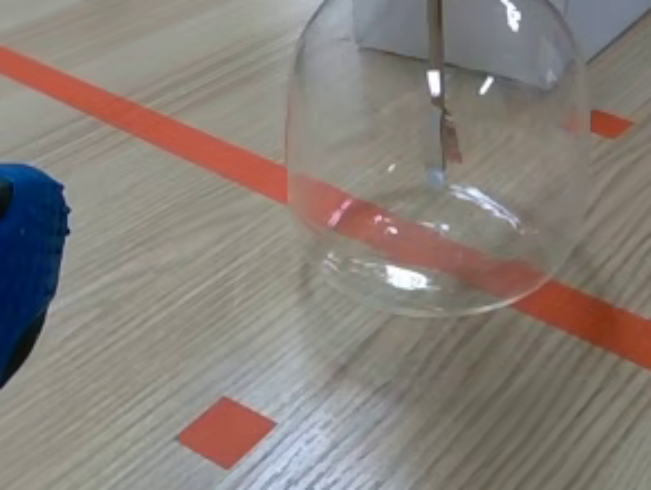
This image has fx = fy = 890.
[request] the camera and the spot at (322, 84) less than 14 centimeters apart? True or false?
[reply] False
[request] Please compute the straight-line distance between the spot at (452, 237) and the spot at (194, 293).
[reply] 9.7 centimeters
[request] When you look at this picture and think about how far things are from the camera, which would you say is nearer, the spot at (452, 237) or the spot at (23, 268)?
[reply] The spot at (23, 268)
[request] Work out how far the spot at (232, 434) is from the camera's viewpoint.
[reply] 24.7 centimeters
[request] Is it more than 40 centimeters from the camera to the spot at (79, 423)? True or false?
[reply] False
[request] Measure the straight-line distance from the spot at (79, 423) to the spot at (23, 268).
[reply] 15.8 centimeters
